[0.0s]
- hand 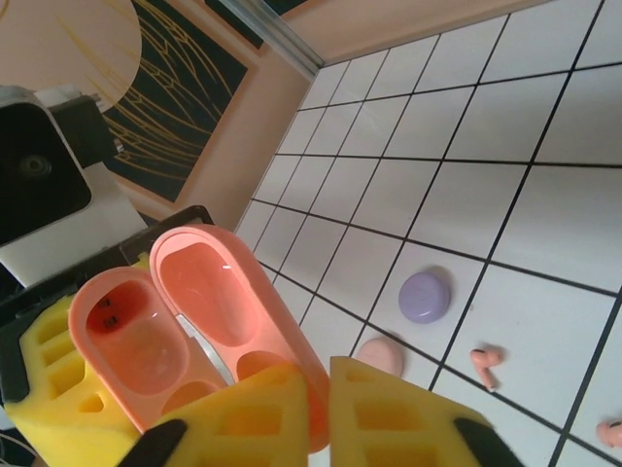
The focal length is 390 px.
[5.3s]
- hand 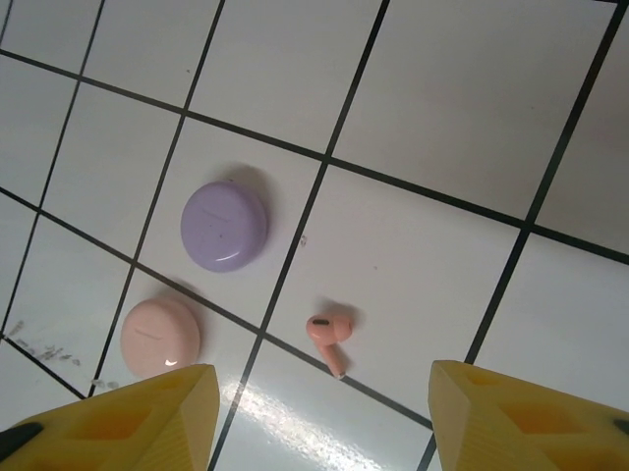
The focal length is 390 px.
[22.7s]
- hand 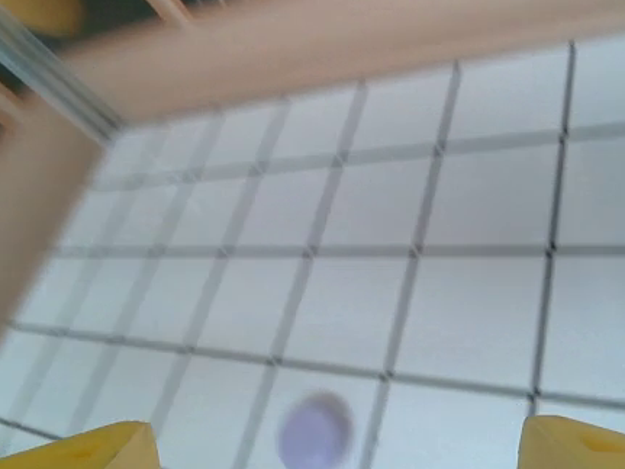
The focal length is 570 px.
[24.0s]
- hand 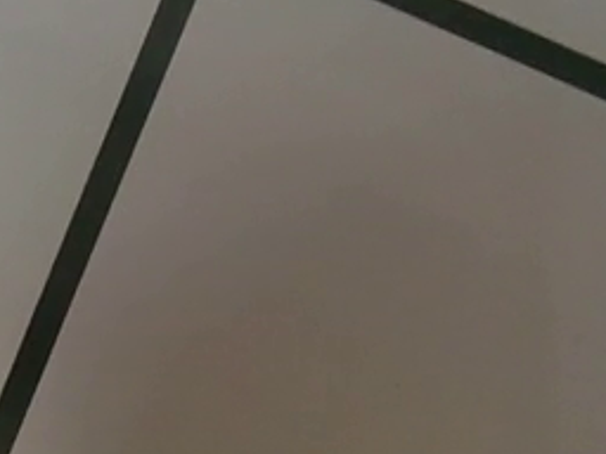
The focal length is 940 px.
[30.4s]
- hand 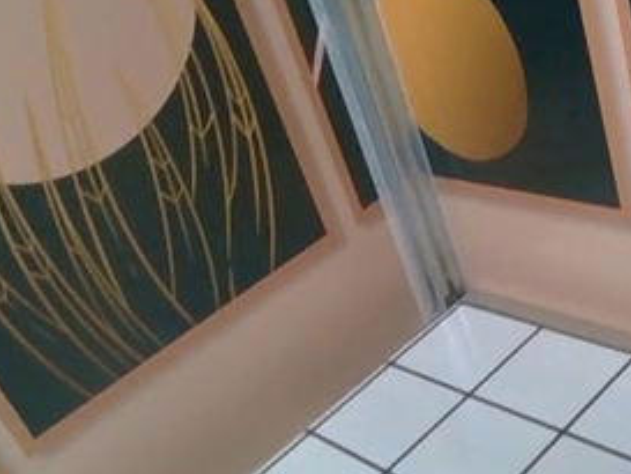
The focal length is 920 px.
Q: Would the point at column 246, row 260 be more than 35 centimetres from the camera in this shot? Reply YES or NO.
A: YES
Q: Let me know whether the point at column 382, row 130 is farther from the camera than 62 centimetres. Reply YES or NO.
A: YES
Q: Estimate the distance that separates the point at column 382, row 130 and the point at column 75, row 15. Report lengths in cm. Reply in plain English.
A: Going straight from the point at column 382, row 130 to the point at column 75, row 15 covers 28.9 centimetres.
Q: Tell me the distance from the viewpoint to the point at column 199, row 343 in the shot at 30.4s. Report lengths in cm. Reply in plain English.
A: From the lens, the point at column 199, row 343 in the shot at 30.4s is about 79.0 centimetres away.
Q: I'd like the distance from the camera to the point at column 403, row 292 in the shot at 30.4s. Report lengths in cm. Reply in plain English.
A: The picture puts the point at column 403, row 292 in the shot at 30.4s at a depth of 91.8 centimetres.
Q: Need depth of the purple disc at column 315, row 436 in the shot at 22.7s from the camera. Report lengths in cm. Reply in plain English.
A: Along the camera's viewing axis, the purple disc at column 315, row 436 in the shot at 22.7s is 37.9 centimetres out.
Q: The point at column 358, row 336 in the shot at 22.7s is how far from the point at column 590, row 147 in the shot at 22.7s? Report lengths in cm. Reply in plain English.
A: The 3D distance between the point at column 590, row 147 in the shot at 22.7s and the point at column 358, row 336 in the shot at 22.7s comes to 21.9 centimetres.
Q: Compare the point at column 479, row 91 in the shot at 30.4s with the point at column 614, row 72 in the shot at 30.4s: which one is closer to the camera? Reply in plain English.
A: Of the point at column 479, row 91 in the shot at 30.4s and the point at column 614, row 72 in the shot at 30.4s, the camera is closer to the point at column 614, row 72 in the shot at 30.4s.
